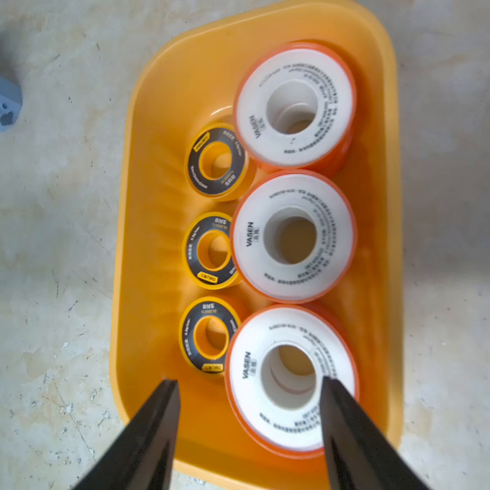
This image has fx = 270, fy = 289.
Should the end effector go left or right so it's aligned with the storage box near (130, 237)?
left
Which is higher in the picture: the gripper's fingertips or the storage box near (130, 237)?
the storage box near (130, 237)
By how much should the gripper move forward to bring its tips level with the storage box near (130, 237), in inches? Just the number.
3.9
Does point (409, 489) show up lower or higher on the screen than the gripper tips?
lower
